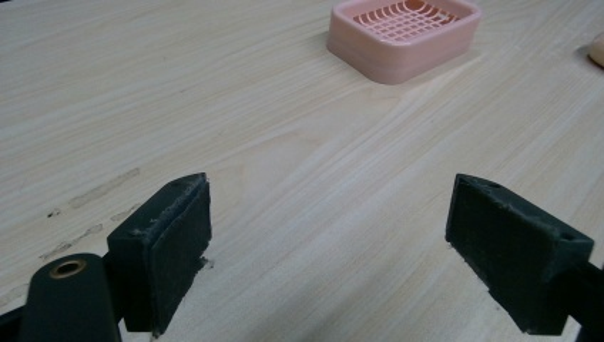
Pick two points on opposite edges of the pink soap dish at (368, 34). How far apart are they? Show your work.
Real span: about 12.8 cm
Edge pixels: (328, 42), (470, 42)
Span in pixels = 470 - 328 = 142 px
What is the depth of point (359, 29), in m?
0.243
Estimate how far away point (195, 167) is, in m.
0.191
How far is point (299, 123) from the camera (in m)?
0.219
